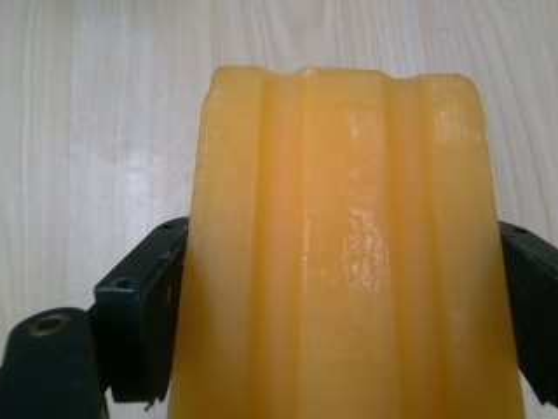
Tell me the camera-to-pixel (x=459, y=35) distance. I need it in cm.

Estimated at 23.6 centimetres.

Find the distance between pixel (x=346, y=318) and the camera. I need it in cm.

Somewhere near 7.3 centimetres.

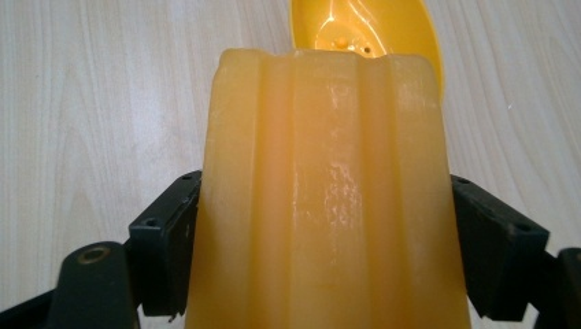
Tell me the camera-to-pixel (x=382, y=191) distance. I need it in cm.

Estimated at 7.6 centimetres.

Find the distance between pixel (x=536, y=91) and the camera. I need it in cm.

Somewhere near 22.3 centimetres.

